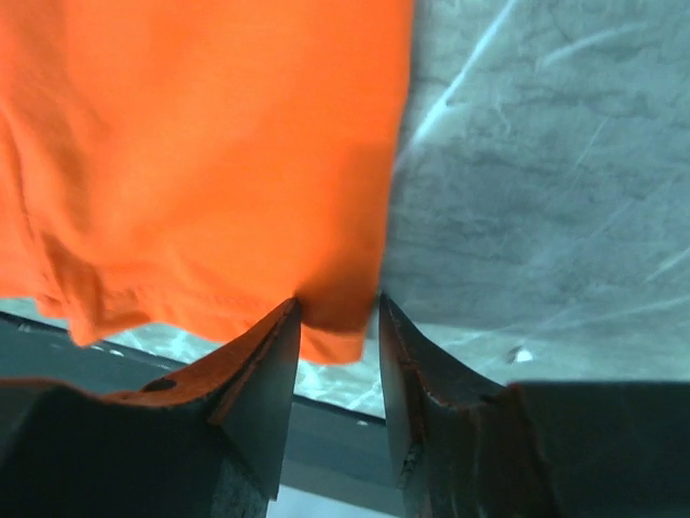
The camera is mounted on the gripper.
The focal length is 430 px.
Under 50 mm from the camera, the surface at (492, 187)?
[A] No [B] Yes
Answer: [A] No
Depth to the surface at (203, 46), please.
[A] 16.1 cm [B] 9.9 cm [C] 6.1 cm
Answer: [B] 9.9 cm
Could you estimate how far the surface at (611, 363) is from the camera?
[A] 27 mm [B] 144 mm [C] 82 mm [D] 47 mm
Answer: [B] 144 mm
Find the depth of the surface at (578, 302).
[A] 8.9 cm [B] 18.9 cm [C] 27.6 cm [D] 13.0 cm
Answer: [D] 13.0 cm
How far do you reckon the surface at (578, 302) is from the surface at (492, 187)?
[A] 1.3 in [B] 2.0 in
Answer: [B] 2.0 in
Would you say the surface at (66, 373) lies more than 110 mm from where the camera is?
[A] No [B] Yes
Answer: [B] Yes
